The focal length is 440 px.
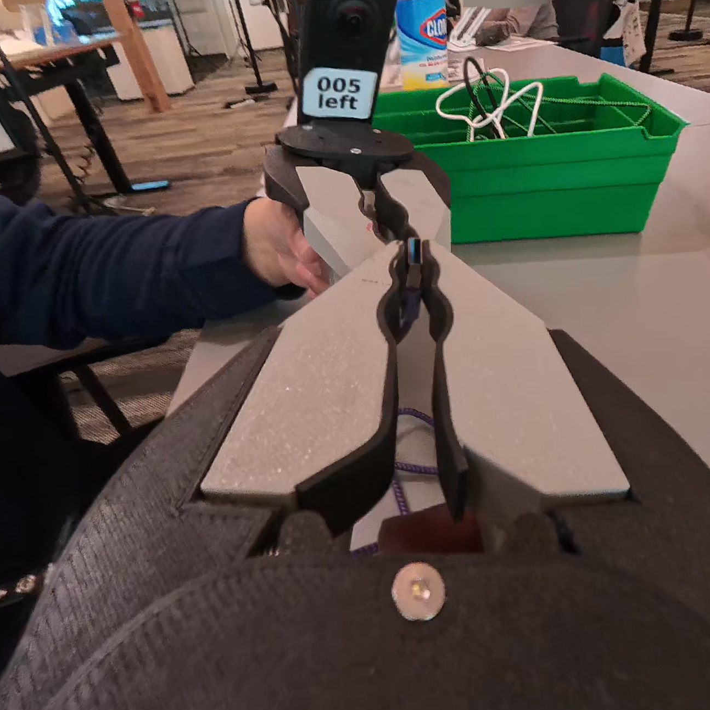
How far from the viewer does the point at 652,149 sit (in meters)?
0.30

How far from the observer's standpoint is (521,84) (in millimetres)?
441

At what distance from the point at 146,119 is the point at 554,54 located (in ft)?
15.70

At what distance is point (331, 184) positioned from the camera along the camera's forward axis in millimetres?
196

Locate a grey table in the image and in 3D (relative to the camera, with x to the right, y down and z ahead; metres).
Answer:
(688, 330), at (0.230, -0.016, 0.274)

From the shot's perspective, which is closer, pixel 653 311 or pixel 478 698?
pixel 478 698

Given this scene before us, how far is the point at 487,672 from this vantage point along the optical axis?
1.88 inches

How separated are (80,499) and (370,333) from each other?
1.238 ft

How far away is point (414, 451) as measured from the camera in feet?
0.84

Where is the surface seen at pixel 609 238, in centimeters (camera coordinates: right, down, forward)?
(23.9, -10.9, 37.0)

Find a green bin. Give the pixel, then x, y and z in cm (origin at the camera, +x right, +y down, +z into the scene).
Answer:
(546, 182), at (16.6, -14.8, 34.2)

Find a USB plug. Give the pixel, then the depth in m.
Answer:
(415, 252), 0.128 m

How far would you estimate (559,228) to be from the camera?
1.231 ft

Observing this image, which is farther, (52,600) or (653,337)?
(653,337)

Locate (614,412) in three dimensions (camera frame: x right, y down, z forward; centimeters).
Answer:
(4.6, 1.0, 7.3)

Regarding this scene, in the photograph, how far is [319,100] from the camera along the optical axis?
0.23 m

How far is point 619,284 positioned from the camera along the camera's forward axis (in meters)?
0.32

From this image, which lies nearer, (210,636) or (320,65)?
(210,636)

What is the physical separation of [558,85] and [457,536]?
500 mm

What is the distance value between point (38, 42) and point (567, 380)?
272.3 centimetres
